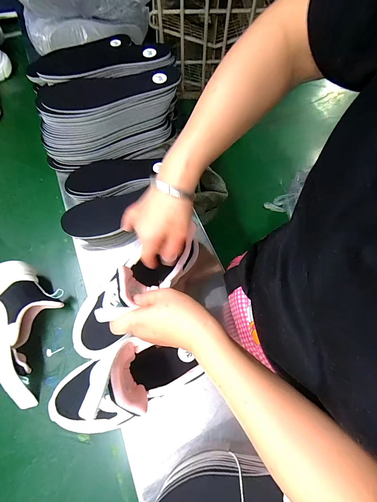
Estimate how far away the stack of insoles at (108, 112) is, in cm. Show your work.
Opposite edges: (38, 115), (180, 81)
True span ≈ 28.9 cm
Span in pixels = √((180 - 38)² + (115 - 81)²) = 146 px
Focal length ≈ 250 px
Distance from the camera = focal length × true span / span in pixels = 250 × 28.9 / 146 = 49.5 cm
